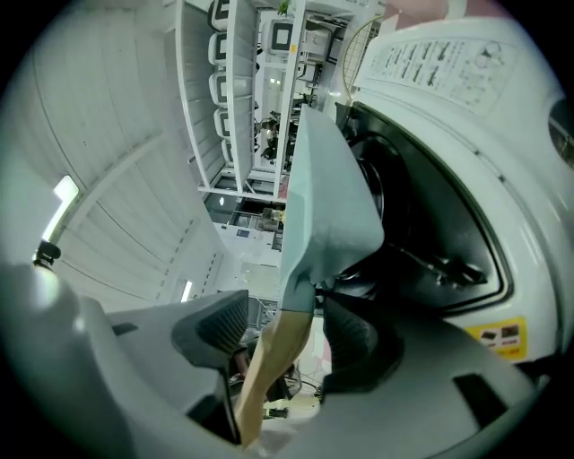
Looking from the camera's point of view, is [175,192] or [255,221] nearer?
[175,192]

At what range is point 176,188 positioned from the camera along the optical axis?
2.02m

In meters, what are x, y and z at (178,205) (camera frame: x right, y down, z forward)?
(-2.051, -0.422, 2.158)

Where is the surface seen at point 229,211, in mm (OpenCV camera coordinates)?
(-2364, -696, 5311)

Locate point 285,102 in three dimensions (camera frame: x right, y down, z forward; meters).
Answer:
(-0.010, -0.856, 0.738)

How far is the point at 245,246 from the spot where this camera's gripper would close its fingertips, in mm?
4680

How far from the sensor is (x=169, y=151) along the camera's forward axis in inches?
60.54

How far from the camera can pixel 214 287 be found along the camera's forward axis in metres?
3.83

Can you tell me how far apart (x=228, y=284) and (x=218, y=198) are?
3.67 metres

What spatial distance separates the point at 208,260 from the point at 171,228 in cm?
189.5

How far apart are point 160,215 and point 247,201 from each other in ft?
13.00

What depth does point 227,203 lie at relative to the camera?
5.45 m

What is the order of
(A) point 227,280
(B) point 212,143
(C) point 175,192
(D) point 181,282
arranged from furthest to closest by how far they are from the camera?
(A) point 227,280 → (D) point 181,282 → (C) point 175,192 → (B) point 212,143

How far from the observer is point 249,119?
1.23 meters

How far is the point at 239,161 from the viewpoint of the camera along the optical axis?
4.042 feet

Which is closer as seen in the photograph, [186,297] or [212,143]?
[212,143]

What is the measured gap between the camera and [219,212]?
5271 millimetres

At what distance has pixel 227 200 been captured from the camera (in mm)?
5520

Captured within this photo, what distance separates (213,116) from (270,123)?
163.5 centimetres

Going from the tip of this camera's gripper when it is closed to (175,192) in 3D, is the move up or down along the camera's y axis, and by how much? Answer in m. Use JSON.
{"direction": "up", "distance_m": 0.699}

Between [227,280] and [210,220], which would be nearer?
[210,220]

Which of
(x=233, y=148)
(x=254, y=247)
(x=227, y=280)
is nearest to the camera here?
(x=233, y=148)

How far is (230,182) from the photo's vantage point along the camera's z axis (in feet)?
18.84

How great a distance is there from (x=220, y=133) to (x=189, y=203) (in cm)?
194.6

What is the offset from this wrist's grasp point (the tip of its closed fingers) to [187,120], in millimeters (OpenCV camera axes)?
(-840, -973, 724)

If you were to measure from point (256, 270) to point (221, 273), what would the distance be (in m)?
1.17
